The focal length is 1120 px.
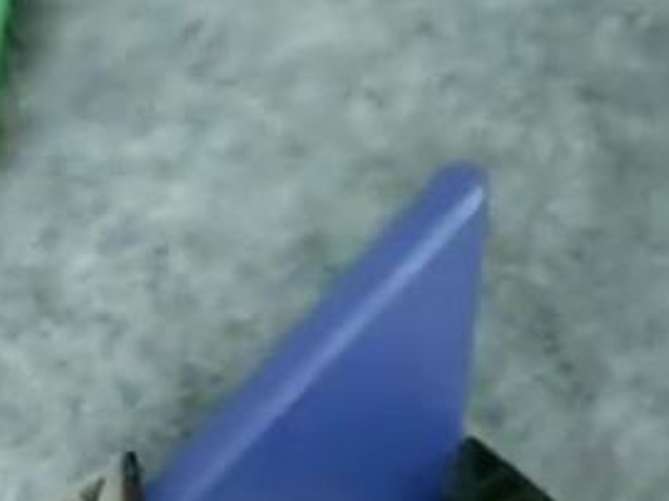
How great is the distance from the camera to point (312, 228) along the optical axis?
11.8cm

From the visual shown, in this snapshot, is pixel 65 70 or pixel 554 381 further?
pixel 554 381

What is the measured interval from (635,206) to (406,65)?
3.1 centimetres

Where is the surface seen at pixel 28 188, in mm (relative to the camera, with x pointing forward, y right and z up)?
(112, -31, 6)

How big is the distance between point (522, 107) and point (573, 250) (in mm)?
18

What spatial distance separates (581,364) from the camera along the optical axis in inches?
5.23

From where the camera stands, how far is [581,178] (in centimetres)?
12.3

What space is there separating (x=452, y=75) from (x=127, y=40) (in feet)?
0.11

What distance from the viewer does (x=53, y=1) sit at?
109 mm

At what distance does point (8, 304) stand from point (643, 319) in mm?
71

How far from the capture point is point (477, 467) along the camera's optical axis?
11.8 cm

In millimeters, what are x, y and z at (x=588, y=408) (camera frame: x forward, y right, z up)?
(135, 30, -19)

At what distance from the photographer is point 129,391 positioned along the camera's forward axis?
0.387 feet

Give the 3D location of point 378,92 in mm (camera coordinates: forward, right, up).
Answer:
(115, 4, 16)

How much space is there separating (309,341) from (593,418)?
0.131ft

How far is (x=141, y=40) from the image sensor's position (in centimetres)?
11.0

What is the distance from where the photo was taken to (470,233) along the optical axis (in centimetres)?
11.7

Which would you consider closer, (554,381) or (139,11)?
(139,11)

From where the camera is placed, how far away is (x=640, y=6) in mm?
118
